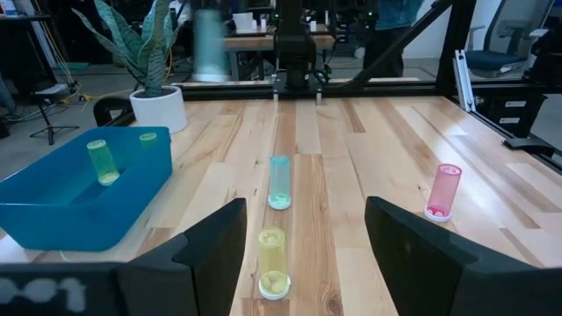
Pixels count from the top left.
Find the true width of the pale yellow bottle located at (272,253). In centimetres, please. A rough figure will do. Return JSON.
Answer: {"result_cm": 2}
